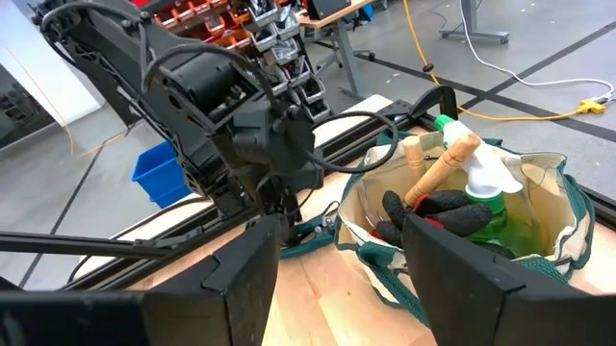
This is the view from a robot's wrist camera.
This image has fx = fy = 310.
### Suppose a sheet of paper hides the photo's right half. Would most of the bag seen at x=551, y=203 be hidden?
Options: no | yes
yes

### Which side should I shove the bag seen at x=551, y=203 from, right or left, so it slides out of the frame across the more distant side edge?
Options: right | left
right

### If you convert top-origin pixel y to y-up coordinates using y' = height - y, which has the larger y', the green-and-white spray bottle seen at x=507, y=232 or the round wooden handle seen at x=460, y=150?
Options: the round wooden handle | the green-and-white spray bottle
the round wooden handle

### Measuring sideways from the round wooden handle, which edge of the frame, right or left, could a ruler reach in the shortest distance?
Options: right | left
right

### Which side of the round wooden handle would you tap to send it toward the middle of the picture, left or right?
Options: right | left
right

